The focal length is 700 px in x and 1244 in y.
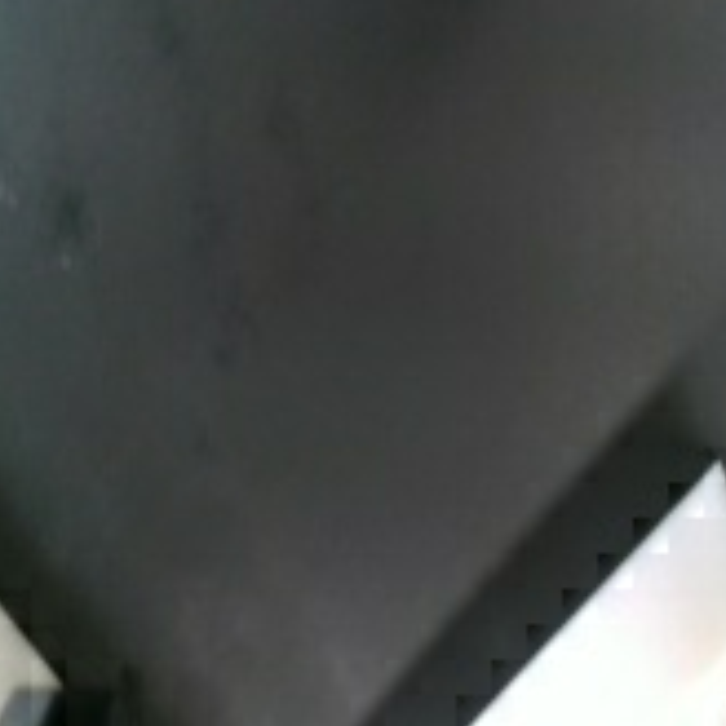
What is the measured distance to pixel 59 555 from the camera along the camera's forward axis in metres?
0.180

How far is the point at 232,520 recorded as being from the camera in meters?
0.174

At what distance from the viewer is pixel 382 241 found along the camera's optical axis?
5.96 inches

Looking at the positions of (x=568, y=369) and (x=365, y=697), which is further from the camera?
(x=365, y=697)

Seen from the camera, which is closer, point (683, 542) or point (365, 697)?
point (683, 542)

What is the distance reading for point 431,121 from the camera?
14.4 centimetres

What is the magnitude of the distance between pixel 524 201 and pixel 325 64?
0.045 meters

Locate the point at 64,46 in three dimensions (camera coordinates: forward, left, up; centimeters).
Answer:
(14.5, 6.0, 3.6)

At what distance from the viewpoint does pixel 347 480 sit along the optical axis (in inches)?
6.64

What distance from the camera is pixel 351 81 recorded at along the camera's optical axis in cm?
14.3

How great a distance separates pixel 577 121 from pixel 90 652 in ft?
0.471

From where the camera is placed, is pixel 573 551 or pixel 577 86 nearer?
pixel 577 86

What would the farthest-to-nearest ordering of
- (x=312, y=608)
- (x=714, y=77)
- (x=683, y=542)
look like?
(x=312, y=608), (x=683, y=542), (x=714, y=77)

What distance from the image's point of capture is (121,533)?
0.177 metres

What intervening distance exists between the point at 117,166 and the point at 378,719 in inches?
4.05

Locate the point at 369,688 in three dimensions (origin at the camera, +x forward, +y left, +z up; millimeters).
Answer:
(186, -2, -49)

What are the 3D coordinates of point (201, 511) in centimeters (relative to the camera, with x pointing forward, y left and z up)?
(17.4, 4.0, -2.1)

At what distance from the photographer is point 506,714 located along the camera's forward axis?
0.588 feet

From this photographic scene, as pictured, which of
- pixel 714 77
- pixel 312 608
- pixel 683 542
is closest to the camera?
pixel 714 77

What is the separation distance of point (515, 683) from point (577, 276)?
66 mm

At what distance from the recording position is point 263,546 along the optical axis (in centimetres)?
17.6

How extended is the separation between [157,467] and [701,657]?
12.5 centimetres

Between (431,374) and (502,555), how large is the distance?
1.34 inches
